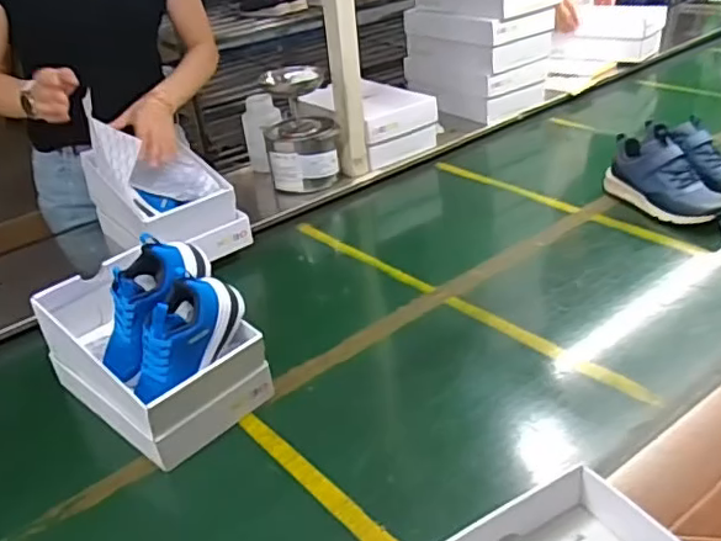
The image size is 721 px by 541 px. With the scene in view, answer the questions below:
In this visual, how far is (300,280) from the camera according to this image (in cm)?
141.3

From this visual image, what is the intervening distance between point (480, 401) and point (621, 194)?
1.890 ft

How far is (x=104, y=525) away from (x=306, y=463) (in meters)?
0.22

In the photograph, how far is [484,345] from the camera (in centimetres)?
93.0

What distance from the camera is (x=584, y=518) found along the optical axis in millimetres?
626

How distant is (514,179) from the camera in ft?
5.40

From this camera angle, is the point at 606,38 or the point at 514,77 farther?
the point at 606,38

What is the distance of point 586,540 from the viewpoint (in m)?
0.61

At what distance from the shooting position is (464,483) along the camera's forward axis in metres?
0.73

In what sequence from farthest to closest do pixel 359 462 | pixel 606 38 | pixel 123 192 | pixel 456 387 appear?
1. pixel 606 38
2. pixel 123 192
3. pixel 456 387
4. pixel 359 462

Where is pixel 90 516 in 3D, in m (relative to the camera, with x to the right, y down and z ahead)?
(-0.293, 0.267, 0.734)

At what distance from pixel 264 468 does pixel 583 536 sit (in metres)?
0.34

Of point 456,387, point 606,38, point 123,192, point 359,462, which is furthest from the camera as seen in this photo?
point 606,38

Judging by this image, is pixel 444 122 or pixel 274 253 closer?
pixel 274 253

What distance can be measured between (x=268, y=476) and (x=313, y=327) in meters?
0.70

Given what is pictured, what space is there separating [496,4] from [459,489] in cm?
108.4

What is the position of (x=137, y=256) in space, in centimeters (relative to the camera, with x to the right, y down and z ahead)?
(-27.2, -1.6, 83.0)

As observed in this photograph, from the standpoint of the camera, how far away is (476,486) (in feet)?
2.38

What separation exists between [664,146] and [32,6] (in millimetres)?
1088

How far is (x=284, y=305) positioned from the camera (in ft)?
4.64

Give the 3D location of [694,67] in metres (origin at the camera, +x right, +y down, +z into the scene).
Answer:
(1.232, -0.751, 2.603)

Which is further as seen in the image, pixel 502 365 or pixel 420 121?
pixel 420 121

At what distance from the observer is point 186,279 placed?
2.587 ft
